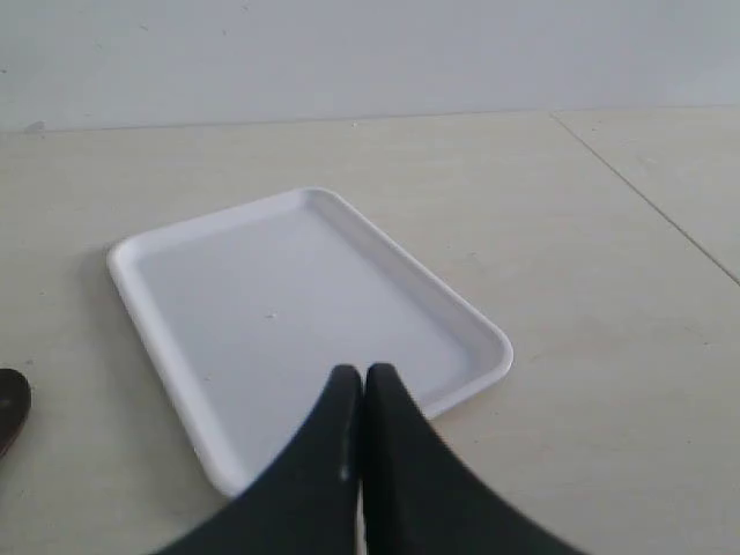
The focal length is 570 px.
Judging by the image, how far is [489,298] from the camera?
1.341 ft

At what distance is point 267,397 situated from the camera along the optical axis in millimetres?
332

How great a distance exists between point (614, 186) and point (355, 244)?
0.267m

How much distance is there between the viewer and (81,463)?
0.974ft

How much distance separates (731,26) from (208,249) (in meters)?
0.641

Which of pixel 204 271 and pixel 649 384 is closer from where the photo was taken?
pixel 649 384

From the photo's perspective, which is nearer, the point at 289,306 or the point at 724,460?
the point at 724,460

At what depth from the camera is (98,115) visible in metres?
0.613

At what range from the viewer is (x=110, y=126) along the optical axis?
621mm

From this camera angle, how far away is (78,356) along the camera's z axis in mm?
357

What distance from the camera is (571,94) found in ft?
2.263

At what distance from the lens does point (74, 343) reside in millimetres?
365

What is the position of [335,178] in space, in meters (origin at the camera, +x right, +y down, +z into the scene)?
(-0.030, -0.071, 0.549)

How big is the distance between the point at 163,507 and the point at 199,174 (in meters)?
0.341

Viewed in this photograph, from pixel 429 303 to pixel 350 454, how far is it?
32.2cm

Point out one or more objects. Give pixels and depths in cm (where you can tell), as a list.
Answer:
- wooden spoon (9, 407)
- white tray (290, 290): 41.0 cm

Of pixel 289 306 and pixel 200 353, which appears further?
pixel 289 306

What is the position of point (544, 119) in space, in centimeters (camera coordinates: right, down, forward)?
(20.9, -15.7, 67.8)
